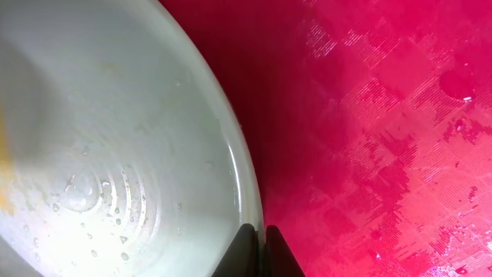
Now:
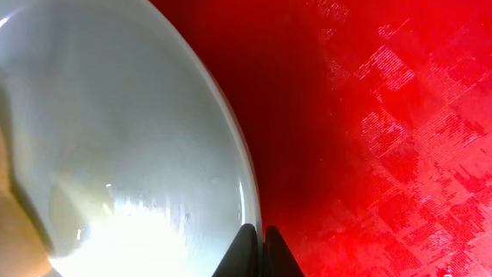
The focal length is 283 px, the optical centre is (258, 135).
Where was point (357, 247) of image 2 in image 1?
[299, 215]
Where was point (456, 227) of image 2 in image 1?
[385, 189]
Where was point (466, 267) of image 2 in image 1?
[396, 225]
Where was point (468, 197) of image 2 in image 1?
[393, 159]
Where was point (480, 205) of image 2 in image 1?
[404, 166]
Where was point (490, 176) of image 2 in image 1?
[411, 138]
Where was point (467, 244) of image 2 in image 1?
[395, 204]
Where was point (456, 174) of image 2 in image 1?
[382, 138]
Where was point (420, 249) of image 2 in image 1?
[355, 213]
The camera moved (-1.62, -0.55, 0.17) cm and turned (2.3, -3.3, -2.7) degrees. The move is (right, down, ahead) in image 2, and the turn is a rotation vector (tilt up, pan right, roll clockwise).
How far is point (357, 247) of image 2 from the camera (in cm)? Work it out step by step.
Same point in image 1: (299, 215)
Lens distortion: small
With the camera's turn undone = (299, 215) rotated by (-2.3, 3.3, 2.7) degrees = (312, 231)
Shift in x = 312 - 357 = -45 px
Pixels from centre = 312 - 258 = 54 px
Depth = (focal length * move right - pixels from centre * move ahead) / shift = (283 * (-1.62) - 54 * 0.17) / (-45) = (-458.46 - 9.18) / (-45) = -467.64 / (-45) = 10.4 cm
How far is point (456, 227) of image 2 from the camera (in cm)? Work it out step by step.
Same point in image 1: (385, 189)
Lens distortion: small
With the camera's turn undone = (385, 189) rotated by (-2.3, 3.3, 2.7) degrees = (403, 209)
Shift in x = 403 - 456 = -53 px
Pixels from centre = 403 - 258 = 145 px
Depth = (focal length * move right - pixels from centre * move ahead) / shift = (283 * (-1.62) - 145 * 0.17) / (-53) = (-458.46 - 24.65) / (-53) = -483.11 / (-53) = 9.1 cm
